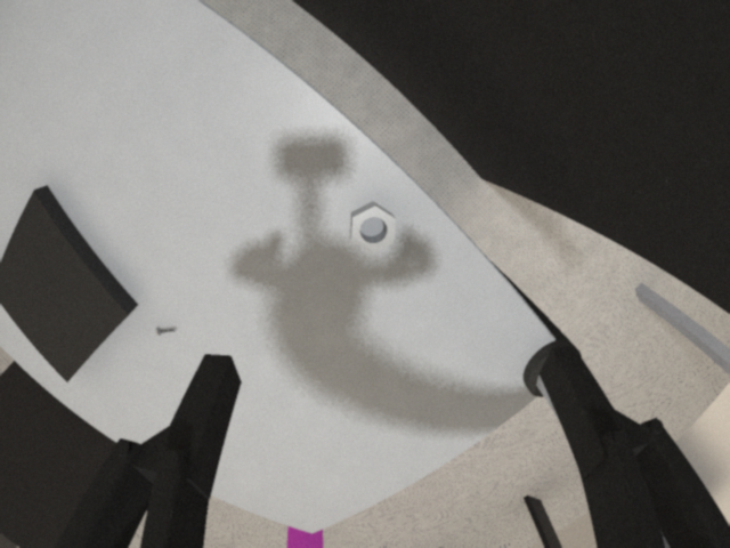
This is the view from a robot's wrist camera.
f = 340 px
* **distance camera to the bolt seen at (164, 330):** 34.1 cm
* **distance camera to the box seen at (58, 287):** 28.6 cm
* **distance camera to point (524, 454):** 182.1 cm
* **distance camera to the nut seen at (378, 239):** 31.3 cm
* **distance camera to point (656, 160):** 24.7 cm
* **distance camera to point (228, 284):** 33.2 cm
